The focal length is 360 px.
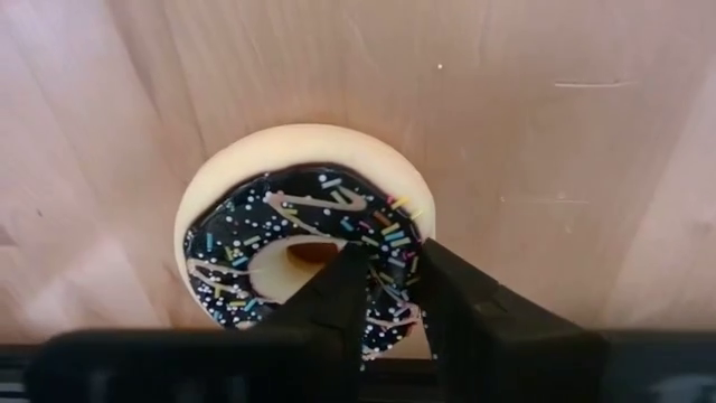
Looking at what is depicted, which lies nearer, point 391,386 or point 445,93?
point 445,93

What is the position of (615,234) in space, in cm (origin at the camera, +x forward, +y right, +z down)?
(12.0, 8.7, 1.1)

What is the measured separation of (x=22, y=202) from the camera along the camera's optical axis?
0.435 ft

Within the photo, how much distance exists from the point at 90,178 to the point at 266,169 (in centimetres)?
7.8

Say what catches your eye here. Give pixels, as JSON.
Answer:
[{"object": "dark brown donut", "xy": [308, 242]}]

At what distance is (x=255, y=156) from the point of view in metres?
0.093

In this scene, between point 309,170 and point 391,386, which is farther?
point 391,386

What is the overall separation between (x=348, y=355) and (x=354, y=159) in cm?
4.6

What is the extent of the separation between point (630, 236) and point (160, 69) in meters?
0.157

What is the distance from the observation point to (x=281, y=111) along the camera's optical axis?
10.7 cm

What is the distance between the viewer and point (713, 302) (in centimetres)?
13.2

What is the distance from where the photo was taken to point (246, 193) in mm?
89

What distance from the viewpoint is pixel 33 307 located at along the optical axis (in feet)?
0.535

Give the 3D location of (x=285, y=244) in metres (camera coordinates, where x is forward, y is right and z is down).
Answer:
(0.098, -0.019, 0.012)

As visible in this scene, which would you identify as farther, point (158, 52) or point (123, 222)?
point (123, 222)

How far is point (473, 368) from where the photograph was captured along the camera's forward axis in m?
0.069

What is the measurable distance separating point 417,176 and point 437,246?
21 millimetres

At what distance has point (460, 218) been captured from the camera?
122mm
